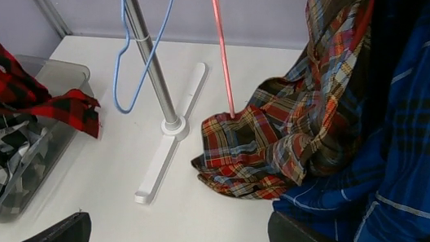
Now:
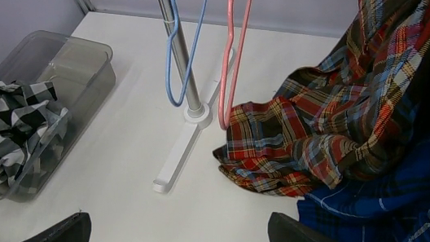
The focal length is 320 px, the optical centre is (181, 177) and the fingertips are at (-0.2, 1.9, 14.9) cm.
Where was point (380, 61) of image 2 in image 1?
[325, 63]
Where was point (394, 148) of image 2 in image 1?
[350, 143]
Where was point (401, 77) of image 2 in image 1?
[341, 75]
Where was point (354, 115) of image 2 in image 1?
[313, 115]
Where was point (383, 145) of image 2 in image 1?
[337, 139]
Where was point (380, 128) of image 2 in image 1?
[328, 120]
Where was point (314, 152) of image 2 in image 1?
[281, 152]
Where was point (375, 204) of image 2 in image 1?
[339, 196]
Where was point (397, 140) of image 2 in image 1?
[350, 134]
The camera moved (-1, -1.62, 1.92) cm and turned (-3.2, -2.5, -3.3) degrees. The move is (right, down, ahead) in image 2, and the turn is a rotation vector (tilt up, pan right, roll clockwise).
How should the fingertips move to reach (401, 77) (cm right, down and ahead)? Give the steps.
Same point in image 1: (341, 75)
Lens distortion: small
Without the rotation = (341, 75) rotated by (3.2, 2.5, 3.3) degrees = (369, 63)
Parallax in x = 369 − 401 = -32 px
Pixels from centre = 369 − 181 = 188 px
Depth = (focal length × move right − pixels from centre × move ahead) ÷ parallax = (320 × (-1) − 188 × 1.92) ÷ (-32) = (-320 − 360.96) ÷ (-32) = -680.96 ÷ (-32) = 21.3 cm
Right of the camera ≈ 14.9 cm
Down from the camera ≈ -6.8 cm
From the fingertips = (right, down, depth) − fingertips = (14.9, -6.8, 21.3) − (-0.2, 1.9, 14.9) = (15.1, -8.7, 6.4) cm
Between the fingers? no
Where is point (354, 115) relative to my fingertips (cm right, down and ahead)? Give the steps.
Same point in image 1: (313, 115)
Lens distortion: small
Without the rotation = (313, 115) rotated by (3.2, 2.5, 3.3) degrees = (335, 103)
Parallax in x = 335 − 354 = -19 px
Pixels from centre = 335 − 181 = 154 px
Depth = (focal length × move right − pixels from centre × move ahead) ÷ parallax = (320 × (-1) − 154 × 1.92) ÷ (-19) = (-320 − 295.68) ÷ (-19) = -615.68 ÷ (-19) = 32.4 cm
Right of the camera ≈ 17.7 cm
Down from the camera ≈ -6.3 cm
From the fingertips = (right, down, depth) − fingertips = (17.7, -6.3, 32.4) − (-0.2, 1.9, 14.9) = (17.9, -8.2, 17.5) cm
Between the fingers? no
